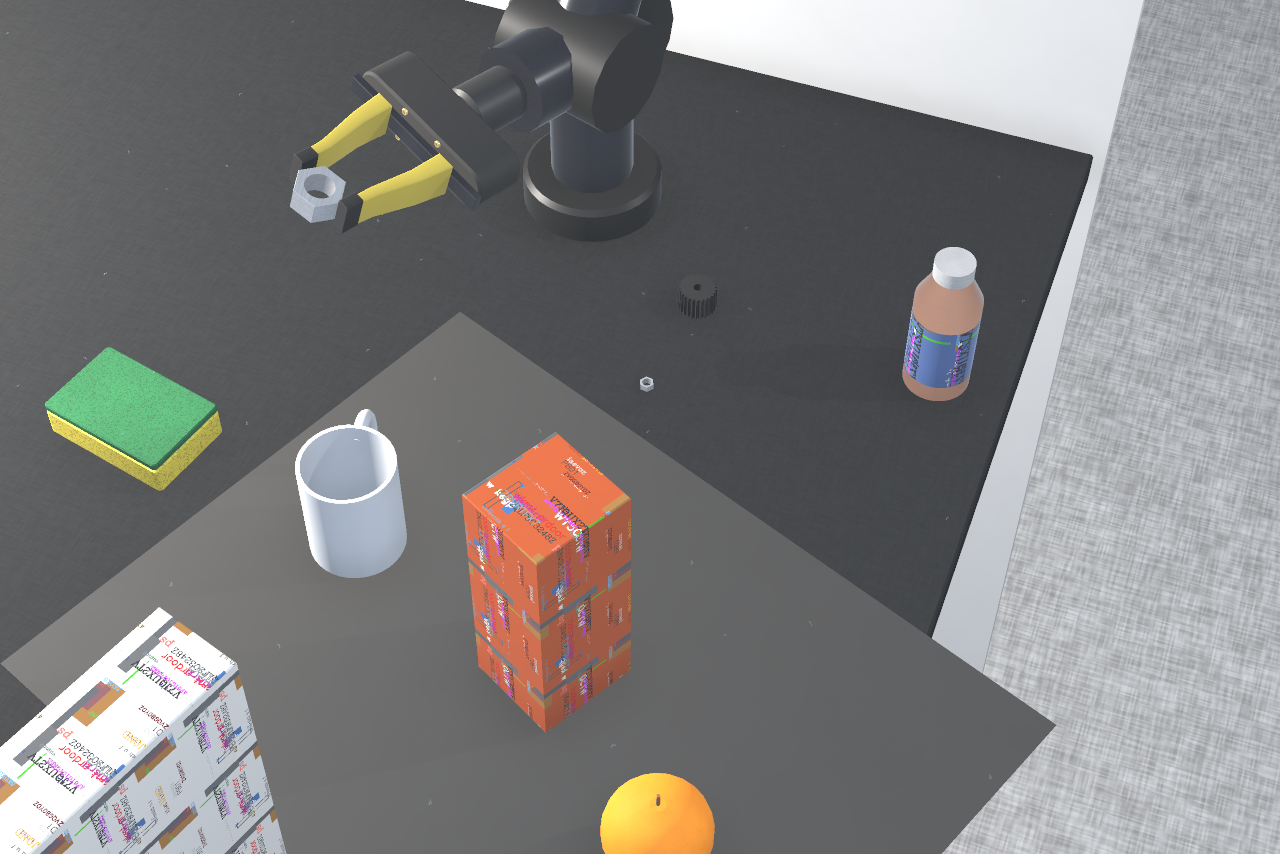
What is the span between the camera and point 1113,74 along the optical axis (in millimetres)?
1658

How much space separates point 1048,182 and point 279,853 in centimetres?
87.2

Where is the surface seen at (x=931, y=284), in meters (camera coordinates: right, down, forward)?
(0.209, -0.102, 1.484)

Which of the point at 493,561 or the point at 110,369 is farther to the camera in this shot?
the point at 110,369

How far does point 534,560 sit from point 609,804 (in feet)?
0.554

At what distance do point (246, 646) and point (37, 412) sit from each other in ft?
0.906

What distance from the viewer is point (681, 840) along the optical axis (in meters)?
1.248

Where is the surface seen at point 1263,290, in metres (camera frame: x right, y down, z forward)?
(0.853, -0.187, 2.828)

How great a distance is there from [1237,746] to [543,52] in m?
1.335

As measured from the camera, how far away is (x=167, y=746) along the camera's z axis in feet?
3.372

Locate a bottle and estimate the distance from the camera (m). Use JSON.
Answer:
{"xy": [944, 327], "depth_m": 1.489}

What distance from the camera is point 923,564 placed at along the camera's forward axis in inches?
57.21

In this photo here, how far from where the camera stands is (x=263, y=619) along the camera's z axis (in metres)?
1.419

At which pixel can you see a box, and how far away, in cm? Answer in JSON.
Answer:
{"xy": [550, 579], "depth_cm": 124.0}

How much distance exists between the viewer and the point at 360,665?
4.579ft

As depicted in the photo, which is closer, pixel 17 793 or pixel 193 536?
pixel 17 793

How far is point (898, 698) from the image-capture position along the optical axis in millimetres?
1381

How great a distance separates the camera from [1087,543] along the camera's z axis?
2.550 meters

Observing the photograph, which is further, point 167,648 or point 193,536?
point 193,536
